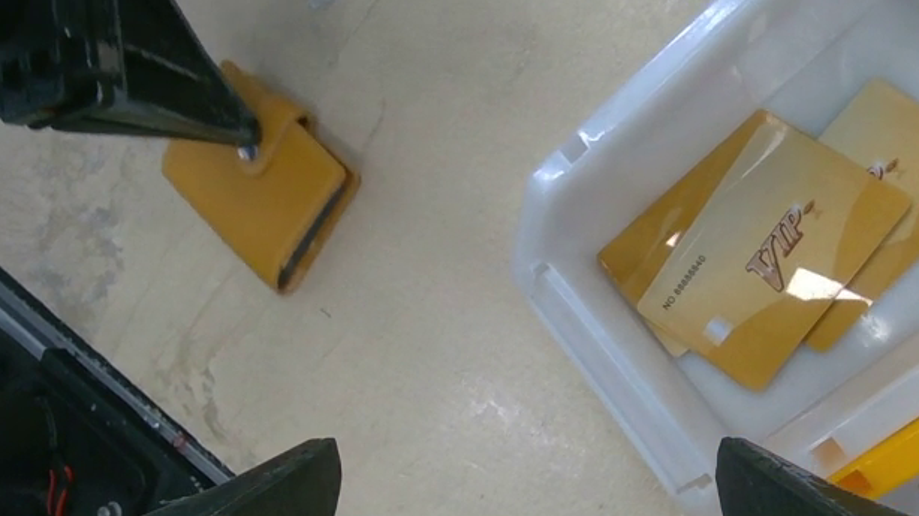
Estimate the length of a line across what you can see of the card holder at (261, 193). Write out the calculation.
Actual size ≈ 7.9 cm
Opposite edges: (220, 235), (303, 107)
Size in pixels = √((303 - 220)² + (235 - 107)²) = 153 px
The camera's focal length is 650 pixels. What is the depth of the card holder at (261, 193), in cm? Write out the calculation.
Depth = focal length × actual size / size in pixels = 650 × 7.9 / 153 = 33.6 cm
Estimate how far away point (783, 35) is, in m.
0.201
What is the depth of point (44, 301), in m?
0.424
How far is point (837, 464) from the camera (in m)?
0.166
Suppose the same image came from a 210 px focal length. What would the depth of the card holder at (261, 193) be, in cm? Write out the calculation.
Depth = focal length × actual size / size in pixels = 210 × 7.9 / 153 = 10.8 cm
